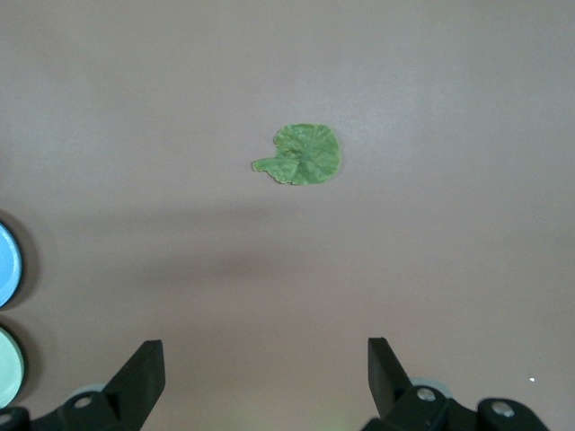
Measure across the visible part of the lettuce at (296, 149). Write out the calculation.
Real span ≈ 10.2 cm
Edges: (296, 124), (296, 185)
Span in pixels = 185 - 124 = 61 px
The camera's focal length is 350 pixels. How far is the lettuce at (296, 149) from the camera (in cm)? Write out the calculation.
Depth = focal length * real span / span in pixels = 350 * 10.2 / 61 = 58.5 cm
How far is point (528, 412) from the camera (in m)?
0.094
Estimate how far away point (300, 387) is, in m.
0.654
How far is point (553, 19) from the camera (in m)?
0.547
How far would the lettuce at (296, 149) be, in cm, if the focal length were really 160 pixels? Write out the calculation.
Depth = focal length * real span / span in pixels = 160 * 10.2 / 61 = 26.8 cm
